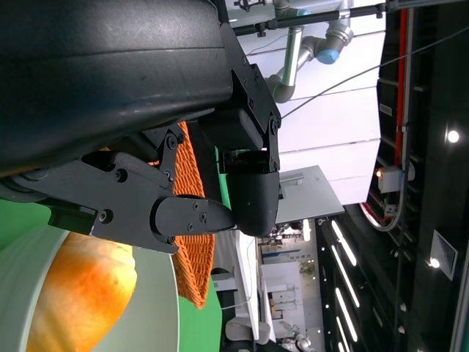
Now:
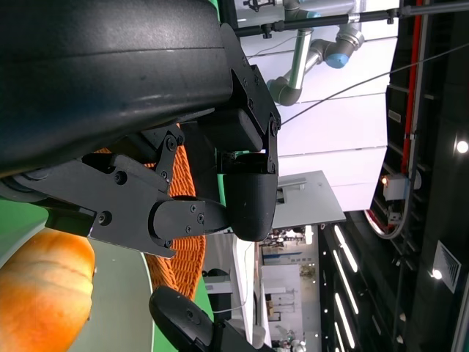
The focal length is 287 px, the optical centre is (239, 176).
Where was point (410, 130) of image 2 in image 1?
[402, 123]
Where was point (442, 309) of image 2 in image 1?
[441, 297]
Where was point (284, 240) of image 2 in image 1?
[283, 237]
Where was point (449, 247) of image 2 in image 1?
[445, 236]
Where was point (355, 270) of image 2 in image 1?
[354, 264]
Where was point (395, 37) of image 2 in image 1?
[383, 31]
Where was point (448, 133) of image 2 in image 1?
[438, 123]
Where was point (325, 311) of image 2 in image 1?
[326, 306]
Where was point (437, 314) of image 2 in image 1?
[436, 302]
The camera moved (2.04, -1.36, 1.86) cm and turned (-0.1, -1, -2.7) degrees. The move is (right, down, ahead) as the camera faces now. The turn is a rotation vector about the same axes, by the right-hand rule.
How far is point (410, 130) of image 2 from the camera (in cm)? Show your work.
Same point in image 1: (402, 123)
Lens distortion: small
Without the rotation = (402, 123) rotated by (0.1, 1, 2.7) degrees = (411, 130)
Parallax in x = 411 - 410 = 1 px, too small to triangulate
Depth by eye ≈ 413.4 cm
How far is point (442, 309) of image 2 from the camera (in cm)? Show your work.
Same point in image 1: (441, 297)
Lens distortion: small
Without the rotation = (441, 297) rotated by (0.1, 1, 2.7) degrees = (442, 308)
Parallax in y = 308 - 309 = -1 px, too small to triangulate
Depth by eye ≈ 400.7 cm
